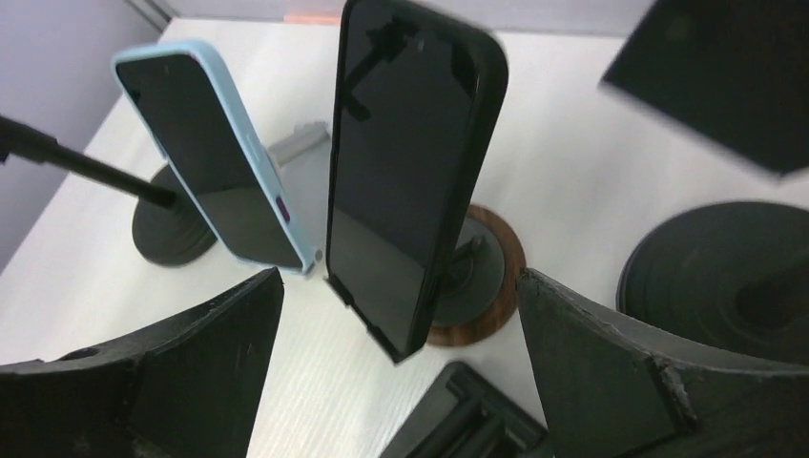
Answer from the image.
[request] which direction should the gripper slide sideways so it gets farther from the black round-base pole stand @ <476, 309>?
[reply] left
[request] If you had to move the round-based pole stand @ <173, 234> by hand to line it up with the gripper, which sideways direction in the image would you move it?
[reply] right
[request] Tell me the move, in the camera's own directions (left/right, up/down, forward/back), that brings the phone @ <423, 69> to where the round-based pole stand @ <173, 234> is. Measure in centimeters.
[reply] left by 20.5, down by 5.5, forward by 22.1
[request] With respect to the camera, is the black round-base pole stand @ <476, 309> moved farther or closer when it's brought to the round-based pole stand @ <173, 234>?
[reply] farther
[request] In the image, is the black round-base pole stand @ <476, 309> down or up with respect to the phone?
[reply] down
